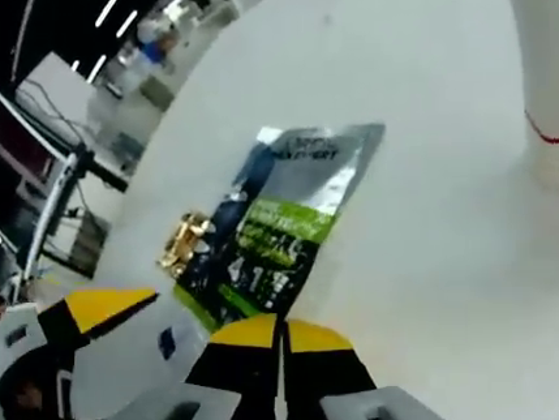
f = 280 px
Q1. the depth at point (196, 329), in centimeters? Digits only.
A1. 17.5

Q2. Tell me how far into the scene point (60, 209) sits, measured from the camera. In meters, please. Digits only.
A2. 0.428

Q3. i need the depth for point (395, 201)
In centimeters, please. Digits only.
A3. 13.0

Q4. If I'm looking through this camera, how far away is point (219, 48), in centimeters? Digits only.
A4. 63.3

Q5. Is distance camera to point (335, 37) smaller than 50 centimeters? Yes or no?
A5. yes

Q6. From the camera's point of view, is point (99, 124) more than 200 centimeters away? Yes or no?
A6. yes

